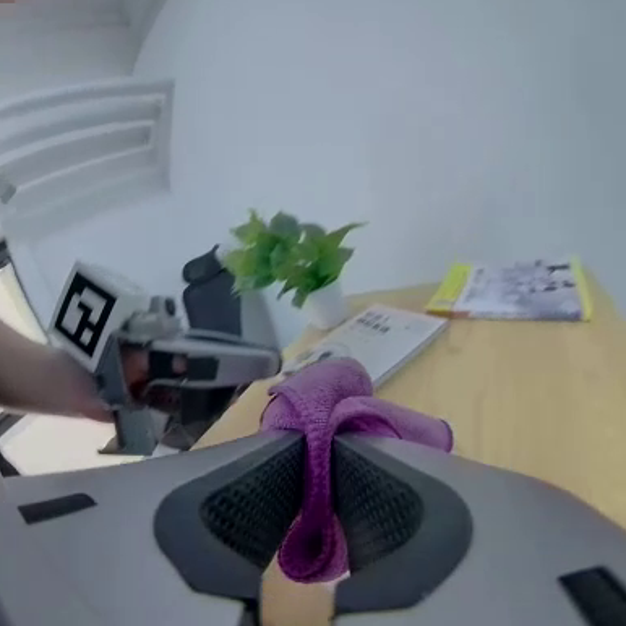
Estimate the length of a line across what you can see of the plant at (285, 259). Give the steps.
Real size ≈ 22.5 cm
Edge pixels: (228, 251), (341, 267)
Apparent size = √((341 - 228)² + (267 - 251)²) = 114 px
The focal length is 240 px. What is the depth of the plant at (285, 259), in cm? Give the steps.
Distance = focal length × real size / apparent size = 240 × 22.5 / 114 = 47.4 cm
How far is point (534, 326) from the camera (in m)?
0.287
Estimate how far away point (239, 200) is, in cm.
113.5
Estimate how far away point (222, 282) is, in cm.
134.5
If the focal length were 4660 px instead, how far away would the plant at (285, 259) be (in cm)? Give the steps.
Distance = focal length × real size / apparent size = 4660 × 22.5 / 114 = 919.7 cm
